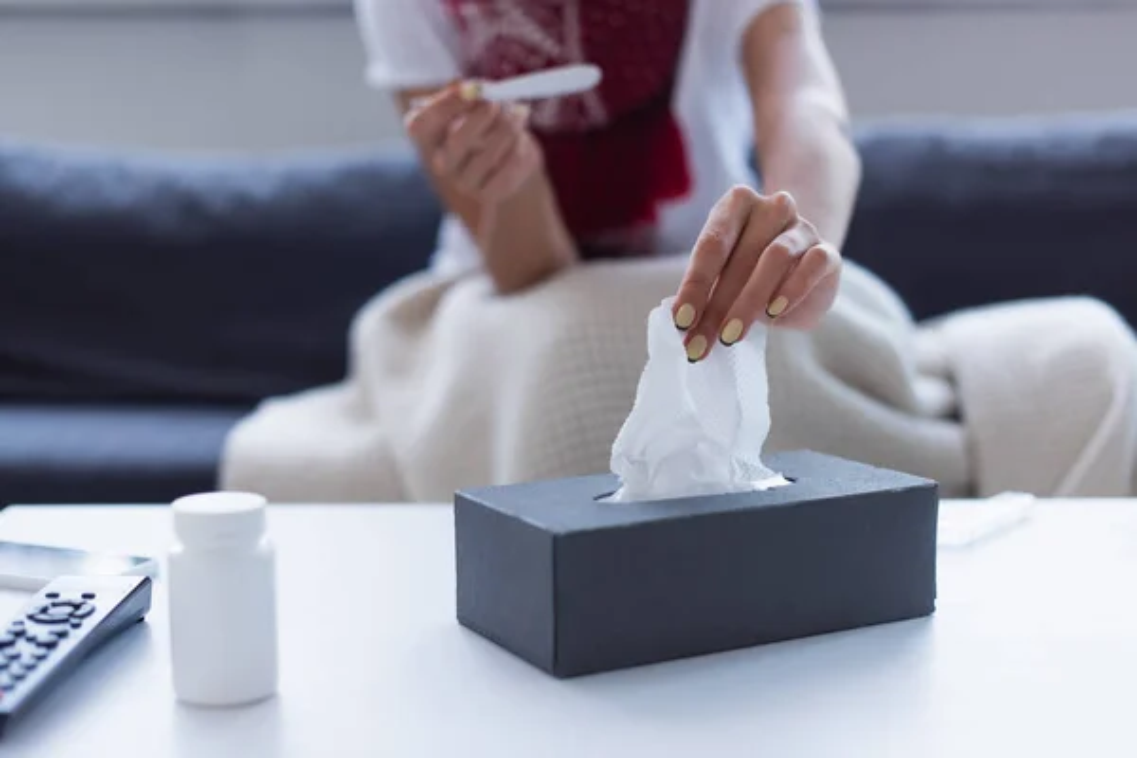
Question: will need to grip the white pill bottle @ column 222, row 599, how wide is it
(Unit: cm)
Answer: About 4.8 centimeters.

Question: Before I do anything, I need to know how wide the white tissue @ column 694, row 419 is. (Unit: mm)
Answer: About 86 millimeters.

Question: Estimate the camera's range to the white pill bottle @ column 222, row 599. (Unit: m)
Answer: About 1.125 meters.

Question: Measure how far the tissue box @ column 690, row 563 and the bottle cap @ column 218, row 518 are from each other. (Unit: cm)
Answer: About 22.6 centimeters.

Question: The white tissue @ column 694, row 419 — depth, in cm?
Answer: About 121.9 centimeters.

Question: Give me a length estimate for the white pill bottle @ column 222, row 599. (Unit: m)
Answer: About 0.096 meters.

